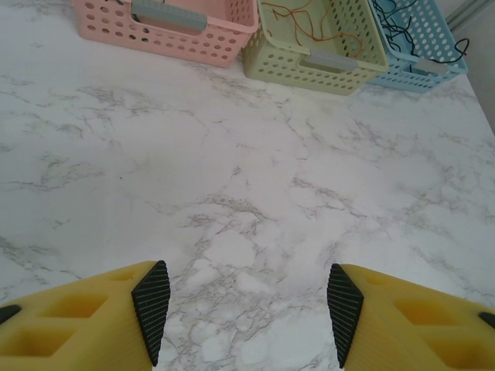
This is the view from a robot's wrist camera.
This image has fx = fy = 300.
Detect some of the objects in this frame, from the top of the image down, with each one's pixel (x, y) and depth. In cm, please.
1. pink plastic basket: [229, 25]; 34.7 cm
2. black wire: [392, 30]; 63.8 cm
3. blue plastic basket: [432, 38]; 59.9 cm
4. green plastic basket: [273, 53]; 39.1 cm

